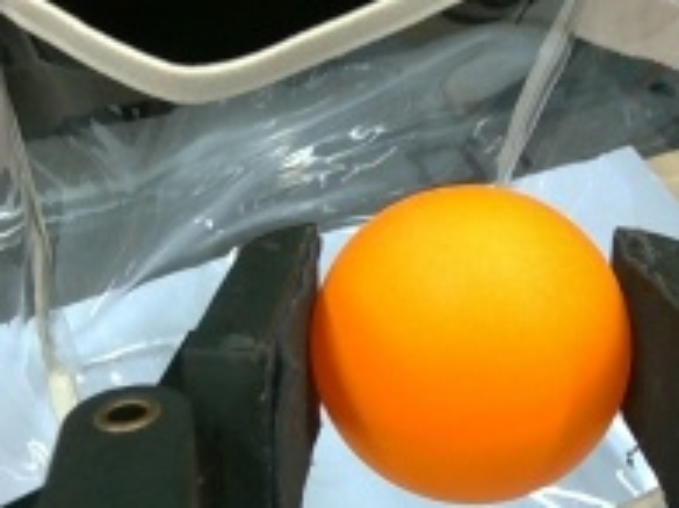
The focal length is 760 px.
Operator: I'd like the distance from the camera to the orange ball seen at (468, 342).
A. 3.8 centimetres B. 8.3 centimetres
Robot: B.
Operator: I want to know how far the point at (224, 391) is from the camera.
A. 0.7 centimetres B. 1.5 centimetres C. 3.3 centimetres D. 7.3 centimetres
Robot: D.
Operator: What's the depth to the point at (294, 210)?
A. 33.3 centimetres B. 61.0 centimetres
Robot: A.
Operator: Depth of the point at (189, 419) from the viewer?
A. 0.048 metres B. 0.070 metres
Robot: B.
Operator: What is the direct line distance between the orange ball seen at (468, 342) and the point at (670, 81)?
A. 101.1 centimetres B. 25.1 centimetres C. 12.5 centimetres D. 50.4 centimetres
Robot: B.
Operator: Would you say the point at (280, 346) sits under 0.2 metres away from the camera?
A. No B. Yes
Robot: B.
